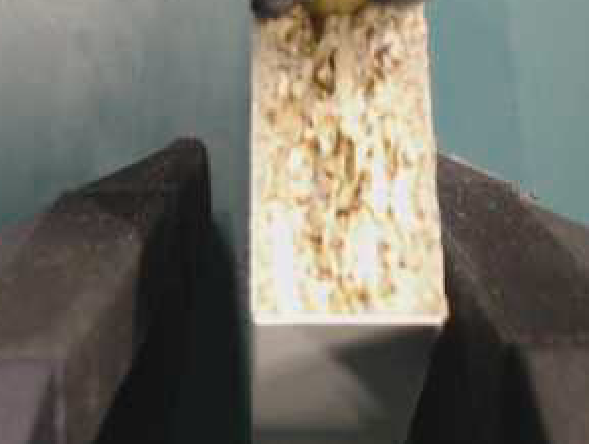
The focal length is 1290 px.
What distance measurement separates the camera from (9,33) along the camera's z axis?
155mm

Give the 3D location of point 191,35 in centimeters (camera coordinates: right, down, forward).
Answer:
(-1.3, -2.3, 15.6)

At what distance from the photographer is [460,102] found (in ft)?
0.51

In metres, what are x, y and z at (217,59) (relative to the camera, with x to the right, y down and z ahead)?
(-0.009, -0.020, 0.155)

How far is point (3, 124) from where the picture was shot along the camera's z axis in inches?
5.91

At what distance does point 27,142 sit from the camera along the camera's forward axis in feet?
0.49

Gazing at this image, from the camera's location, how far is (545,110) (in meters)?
0.15

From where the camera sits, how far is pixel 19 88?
0.15 m

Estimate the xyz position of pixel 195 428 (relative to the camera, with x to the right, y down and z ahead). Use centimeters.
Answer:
(-1.1, 2.2, 13.9)

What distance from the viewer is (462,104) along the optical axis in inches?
6.07

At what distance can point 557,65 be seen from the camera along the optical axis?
0.16 metres

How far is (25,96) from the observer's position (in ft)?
0.50
